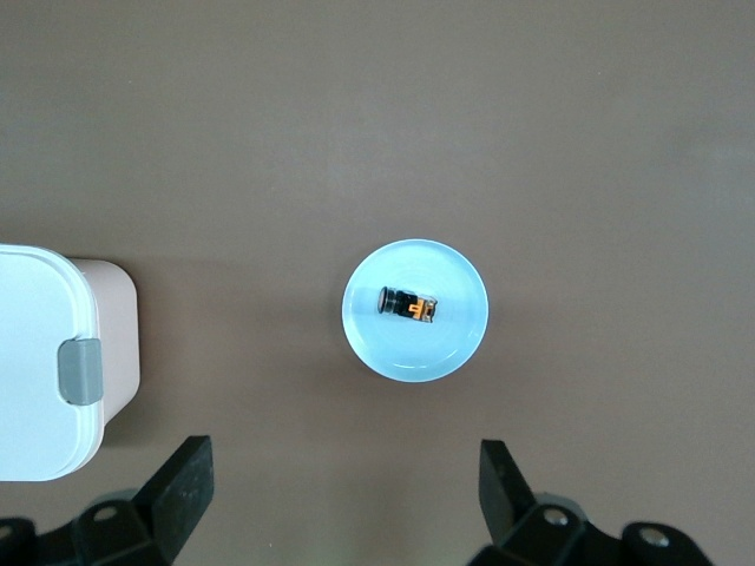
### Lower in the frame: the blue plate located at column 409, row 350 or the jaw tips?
the jaw tips

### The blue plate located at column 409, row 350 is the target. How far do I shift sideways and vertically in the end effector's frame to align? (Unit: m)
right 0.053; down 0.075

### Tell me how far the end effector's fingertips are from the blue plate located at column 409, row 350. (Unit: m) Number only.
0.433

